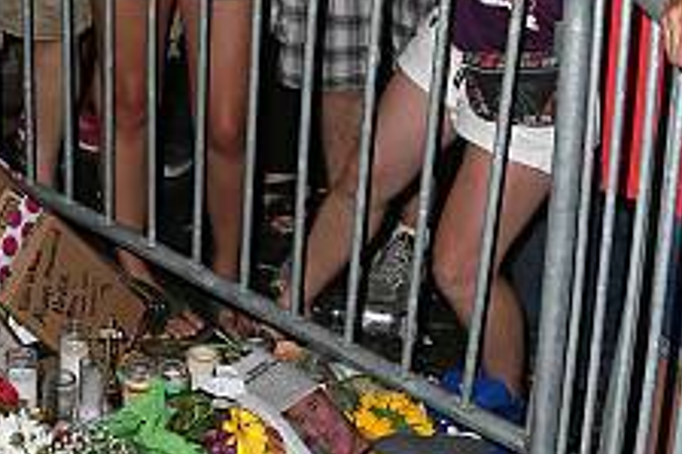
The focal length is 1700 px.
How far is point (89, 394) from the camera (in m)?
3.489
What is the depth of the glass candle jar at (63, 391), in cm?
354.3
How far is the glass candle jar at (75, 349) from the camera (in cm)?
357.4
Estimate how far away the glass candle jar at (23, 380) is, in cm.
353.2
